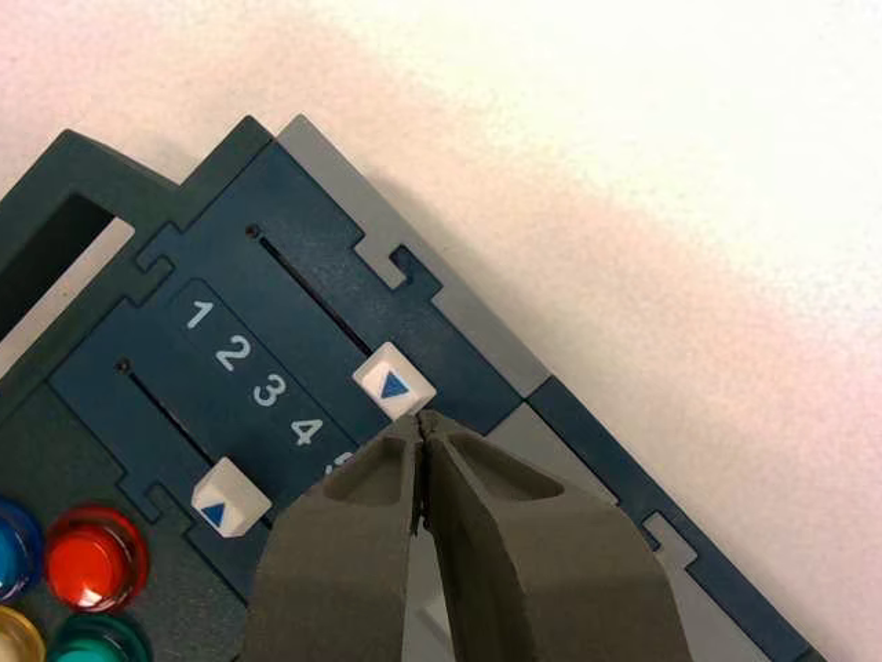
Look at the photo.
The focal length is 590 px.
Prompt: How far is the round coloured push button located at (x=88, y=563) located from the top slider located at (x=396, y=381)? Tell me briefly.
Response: Looks like 0.103 meters.

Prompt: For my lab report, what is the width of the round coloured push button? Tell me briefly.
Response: Around 0.027 meters across.

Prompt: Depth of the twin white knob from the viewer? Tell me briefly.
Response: Maybe 0.154 meters.

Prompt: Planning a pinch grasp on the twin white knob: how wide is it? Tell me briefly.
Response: Roughly 0.019 meters.

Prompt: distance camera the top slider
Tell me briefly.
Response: Estimated at 0.154 meters.

